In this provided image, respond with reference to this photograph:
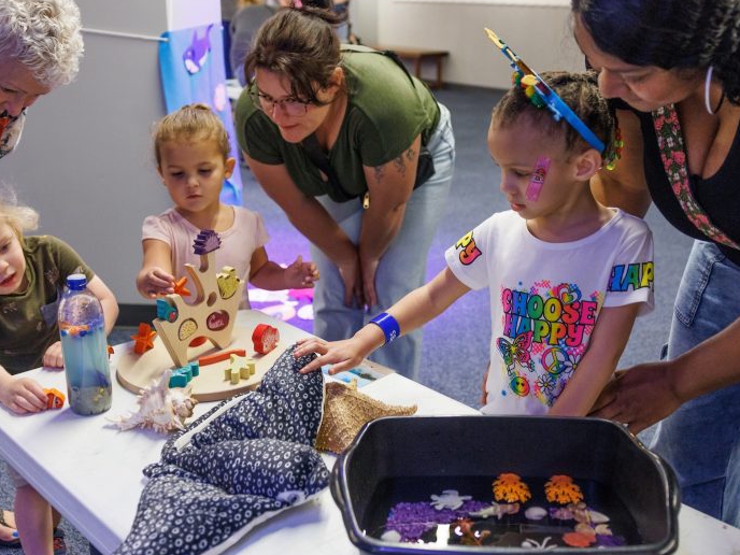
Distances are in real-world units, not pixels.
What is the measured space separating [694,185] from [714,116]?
10cm

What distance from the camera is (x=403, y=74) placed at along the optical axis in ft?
6.94

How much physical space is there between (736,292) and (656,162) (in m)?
0.25

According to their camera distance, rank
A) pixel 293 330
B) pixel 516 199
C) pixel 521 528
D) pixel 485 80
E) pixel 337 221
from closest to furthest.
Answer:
1. pixel 521 528
2. pixel 516 199
3. pixel 293 330
4. pixel 337 221
5. pixel 485 80

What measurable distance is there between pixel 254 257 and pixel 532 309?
0.82 metres

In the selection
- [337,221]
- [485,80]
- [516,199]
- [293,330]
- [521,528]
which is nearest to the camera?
[521,528]

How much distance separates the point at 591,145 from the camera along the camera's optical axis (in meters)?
1.30

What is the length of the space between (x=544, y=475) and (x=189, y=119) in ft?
3.86

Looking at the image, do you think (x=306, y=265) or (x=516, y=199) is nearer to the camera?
(x=516, y=199)

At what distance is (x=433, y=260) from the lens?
411 centimetres

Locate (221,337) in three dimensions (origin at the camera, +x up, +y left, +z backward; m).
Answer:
(-0.11, 0.27, -1.63)

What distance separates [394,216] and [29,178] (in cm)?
170

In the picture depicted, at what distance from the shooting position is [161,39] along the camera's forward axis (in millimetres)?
3057

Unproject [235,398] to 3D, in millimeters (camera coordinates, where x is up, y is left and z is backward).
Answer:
(-174, 194, -1293)

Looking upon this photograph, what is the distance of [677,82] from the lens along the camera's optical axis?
976 mm

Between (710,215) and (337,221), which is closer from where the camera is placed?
(710,215)

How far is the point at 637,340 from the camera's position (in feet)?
10.5

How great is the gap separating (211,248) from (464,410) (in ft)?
1.93

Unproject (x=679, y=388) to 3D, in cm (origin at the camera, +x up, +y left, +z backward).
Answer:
(-15, -40, -115)

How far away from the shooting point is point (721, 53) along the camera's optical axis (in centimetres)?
93

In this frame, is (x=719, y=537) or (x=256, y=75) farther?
(x=256, y=75)

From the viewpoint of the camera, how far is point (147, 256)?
6.30ft

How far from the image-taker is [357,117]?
6.43ft
